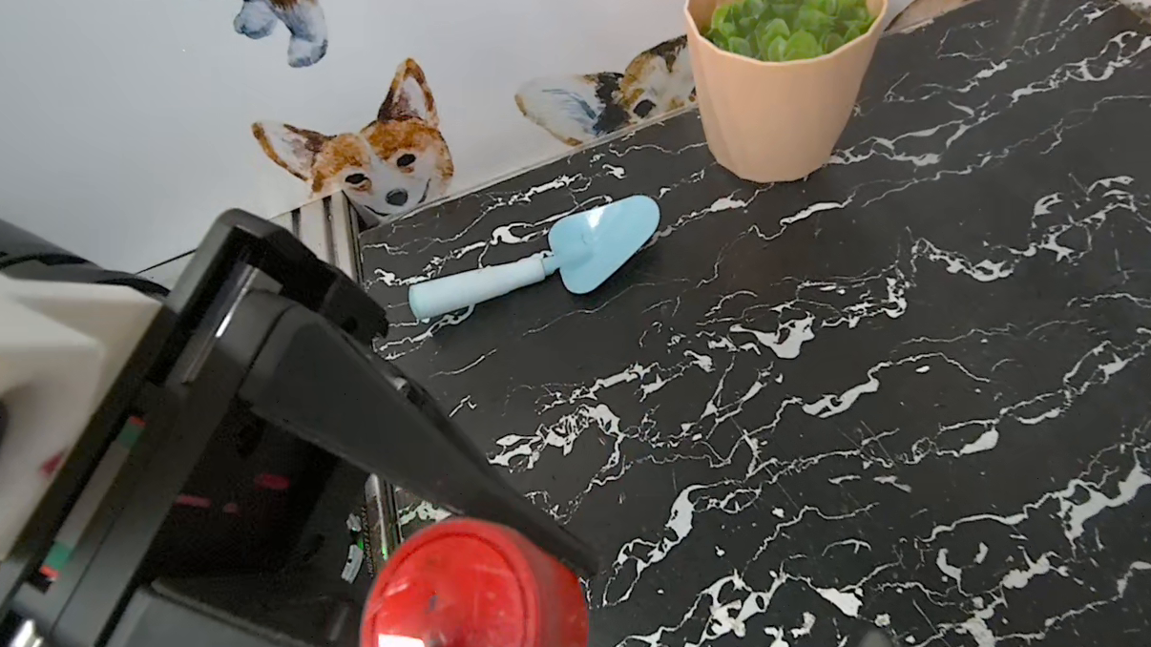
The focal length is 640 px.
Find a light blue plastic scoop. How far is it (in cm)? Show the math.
Position in the image: (596, 239)
Opposite edges: (444, 313), (660, 216)
Size in the image = √((660 − 444)² + (313 − 216)²) = 237 px
Real size ≈ 17.8 cm
Distance = focal length × real size ÷ size in the image = 640 × 17.8 ÷ 237 = 48.1 cm
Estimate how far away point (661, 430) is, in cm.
42.5
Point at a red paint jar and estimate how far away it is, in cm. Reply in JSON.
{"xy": [476, 609], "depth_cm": 10.3}
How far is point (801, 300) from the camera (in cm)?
45.5
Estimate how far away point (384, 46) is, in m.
0.500
